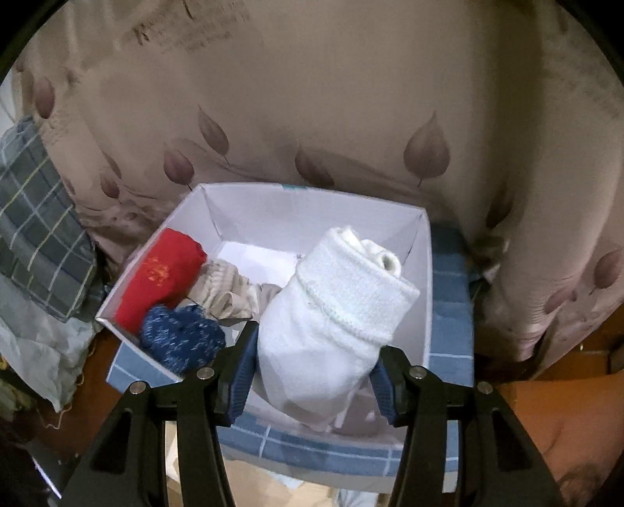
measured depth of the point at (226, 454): 18.8 centimeters
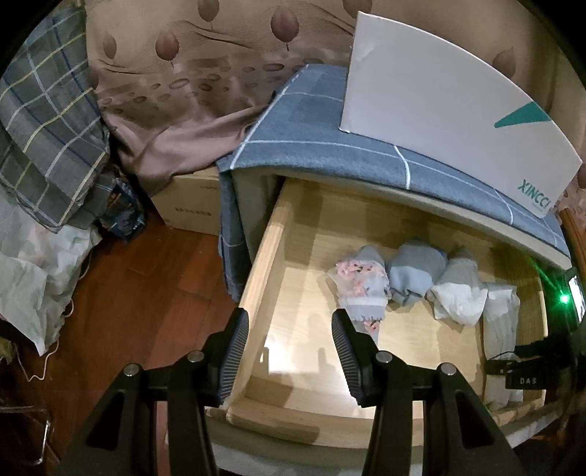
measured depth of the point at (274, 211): 21.7 centimeters
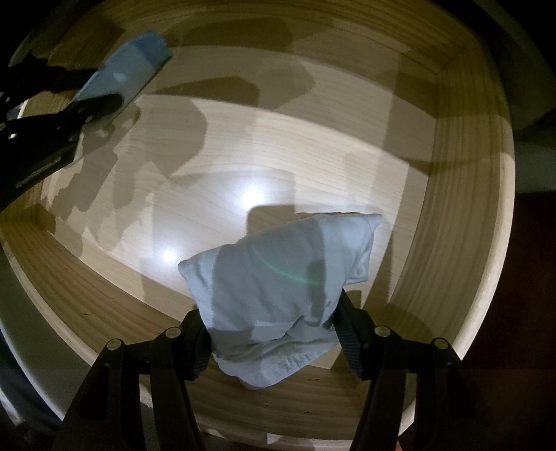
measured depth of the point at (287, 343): 9.5 centimeters
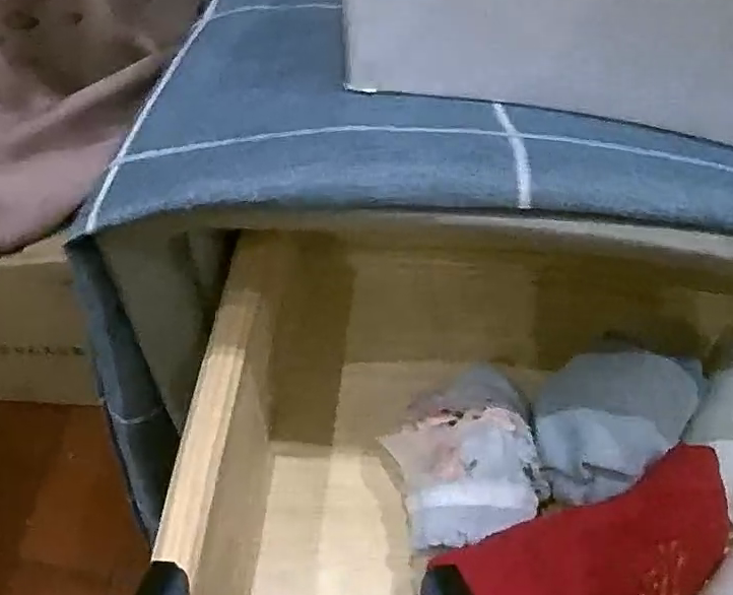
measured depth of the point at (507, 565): 20.1 centimeters
